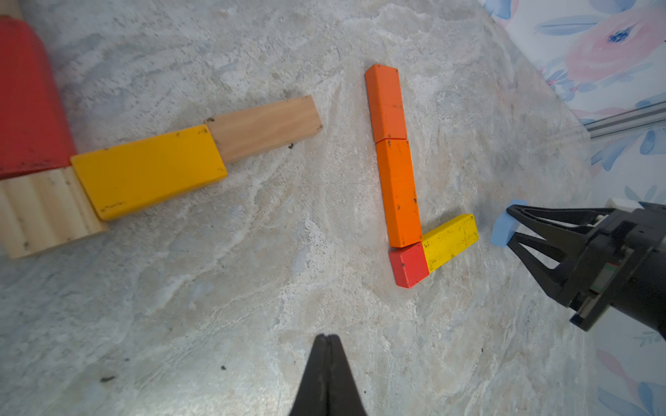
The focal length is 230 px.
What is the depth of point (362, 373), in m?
0.190
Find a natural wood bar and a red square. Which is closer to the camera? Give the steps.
Natural wood bar: pixel (264, 128), depth ≈ 14.9 cm
Red square: pixel (409, 268), depth ≈ 20.3 cm
Comparison: 14.9 < 20.3
Answer: natural wood bar
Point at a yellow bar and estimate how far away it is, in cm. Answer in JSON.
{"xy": [450, 239], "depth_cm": 23.5}
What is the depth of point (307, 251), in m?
0.173
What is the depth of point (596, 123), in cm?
54.7
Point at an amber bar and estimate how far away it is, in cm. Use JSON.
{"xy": [149, 171], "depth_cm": 11.7}
